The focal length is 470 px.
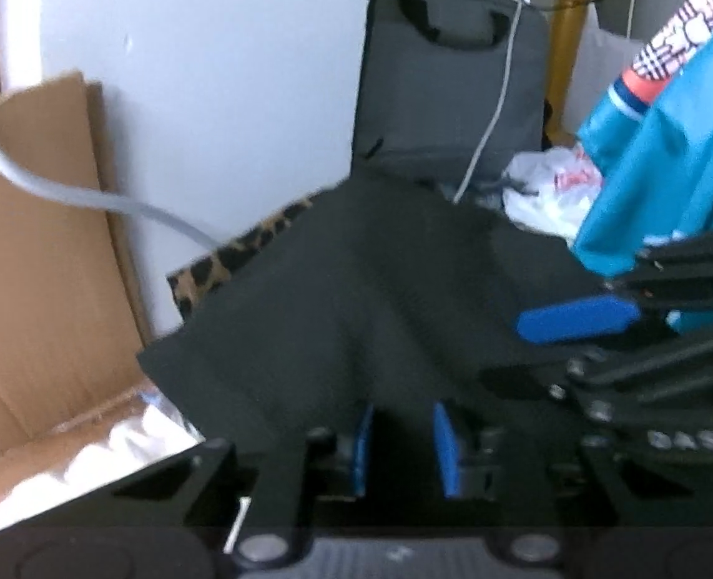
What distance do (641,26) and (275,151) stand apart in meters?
2.621

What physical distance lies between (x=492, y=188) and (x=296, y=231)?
1.478 ft

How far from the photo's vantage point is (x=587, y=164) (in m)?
0.563

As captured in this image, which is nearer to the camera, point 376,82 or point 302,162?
point 302,162

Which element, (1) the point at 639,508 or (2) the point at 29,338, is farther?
(2) the point at 29,338

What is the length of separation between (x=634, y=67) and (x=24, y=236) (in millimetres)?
434

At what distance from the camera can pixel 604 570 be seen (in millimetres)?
47

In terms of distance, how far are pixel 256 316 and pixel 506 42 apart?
24.39 inches

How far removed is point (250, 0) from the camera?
0.798 feet

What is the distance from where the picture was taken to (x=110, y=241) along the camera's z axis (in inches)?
9.59

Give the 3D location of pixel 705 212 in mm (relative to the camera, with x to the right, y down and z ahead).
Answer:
(218, -51, 228)

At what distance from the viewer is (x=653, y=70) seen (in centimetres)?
27.9

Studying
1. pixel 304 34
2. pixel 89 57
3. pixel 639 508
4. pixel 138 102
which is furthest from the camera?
pixel 304 34

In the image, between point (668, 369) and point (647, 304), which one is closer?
point (668, 369)

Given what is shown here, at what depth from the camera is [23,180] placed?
164mm

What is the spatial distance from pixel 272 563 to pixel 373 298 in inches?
6.31

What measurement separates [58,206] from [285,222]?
0.149 m

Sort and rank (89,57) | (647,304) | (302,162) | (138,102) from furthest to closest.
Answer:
(302,162)
(138,102)
(89,57)
(647,304)

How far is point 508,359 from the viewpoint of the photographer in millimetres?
194

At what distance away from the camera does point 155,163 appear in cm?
25.5

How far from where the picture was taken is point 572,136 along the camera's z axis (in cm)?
92.6

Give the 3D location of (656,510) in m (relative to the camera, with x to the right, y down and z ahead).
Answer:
(0.050, 0.038, 0.059)

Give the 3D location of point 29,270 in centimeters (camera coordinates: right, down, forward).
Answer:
(-18.5, -1.2, 21.2)
